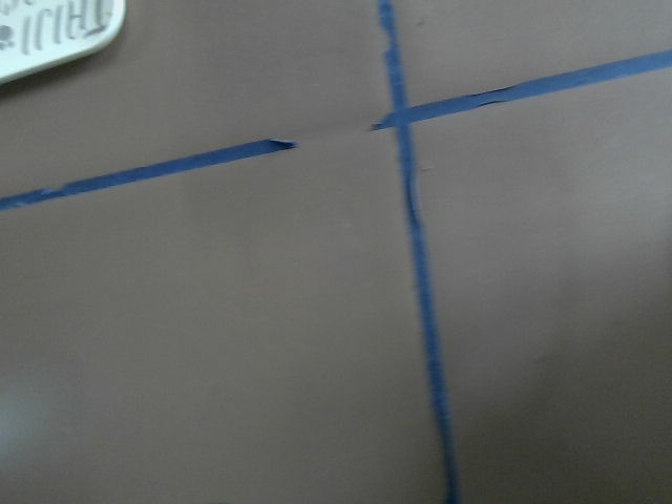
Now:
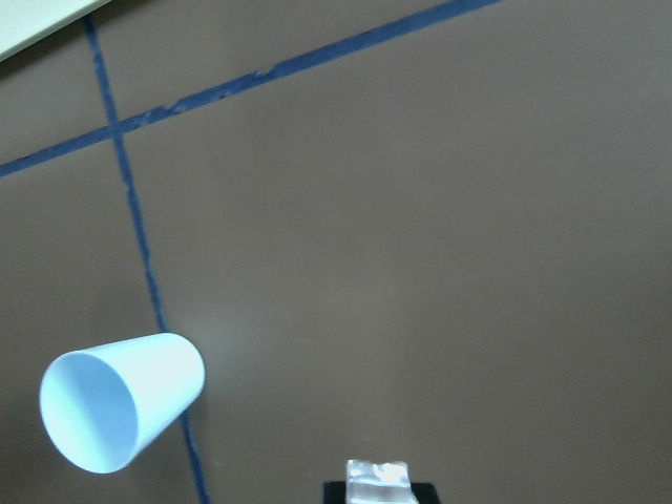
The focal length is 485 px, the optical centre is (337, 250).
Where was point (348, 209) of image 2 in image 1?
[115, 316]
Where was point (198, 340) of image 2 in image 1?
out of view
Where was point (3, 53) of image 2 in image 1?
out of view
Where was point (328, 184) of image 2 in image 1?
[100, 293]
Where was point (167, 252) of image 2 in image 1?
out of view
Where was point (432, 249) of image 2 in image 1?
[181, 356]
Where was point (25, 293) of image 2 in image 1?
out of view
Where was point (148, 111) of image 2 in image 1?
out of view
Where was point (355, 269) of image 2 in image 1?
[119, 368]
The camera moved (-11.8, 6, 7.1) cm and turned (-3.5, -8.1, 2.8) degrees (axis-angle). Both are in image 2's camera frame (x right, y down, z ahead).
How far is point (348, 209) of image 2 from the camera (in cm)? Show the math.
Match in image 1: (115, 316)
Lens distortion: small
Without the rotation = (115, 316) rotated by (3.5, 8.1, -2.8) degrees = (197, 292)
Parallax in x = 197 - 348 = -151 px
Pixels from centre = 197 - 337 = -140 px
Depth = (focal length · move right - pixels from centre · move ahead) / parallax = (485 · (-11.8) - (-140) · 7.1) / (-151) = (-5723 - (-994)) / (-151) = -4729 / (-151) = 31.3 cm
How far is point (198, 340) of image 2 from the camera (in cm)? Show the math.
Match in image 1: out of view, so can't triangulate
Depth ≈ 36.0 cm
